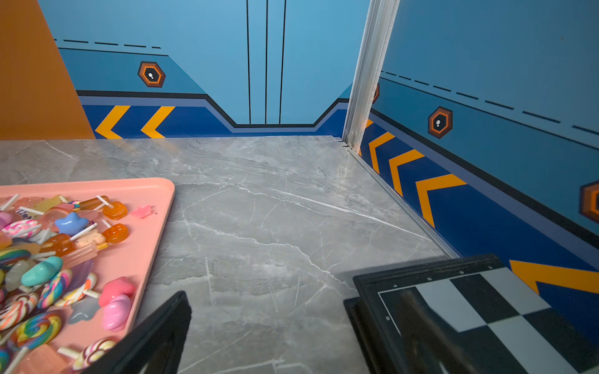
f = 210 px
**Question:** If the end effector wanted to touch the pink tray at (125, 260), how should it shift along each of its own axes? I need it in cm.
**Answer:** Left by 17.0 centimeters; down by 7.3 centimeters; forward by 9.3 centimeters.

